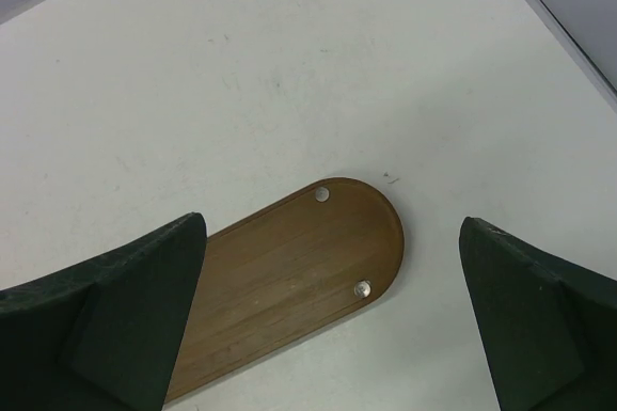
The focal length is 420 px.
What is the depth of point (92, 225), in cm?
38.8
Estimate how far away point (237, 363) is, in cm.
30.4
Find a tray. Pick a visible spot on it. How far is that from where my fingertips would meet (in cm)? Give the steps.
Where the fingertips would meet: pixel (331, 226), depth ≈ 14.9 cm
Tray: pixel (288, 283), depth ≈ 31.2 cm
Ahead = object depth − fingertip depth = 31.2 − 14.9 = 16.3 cm
Right of the fingertips ≈ -3.5 cm
Down from the fingertips ≈ 6.3 cm
Straight-line distance = √(ahead² + right² + down²) = √(16.3² + (-3.5)² + 6.3²) = 17.8 cm
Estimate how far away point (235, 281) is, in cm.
32.0
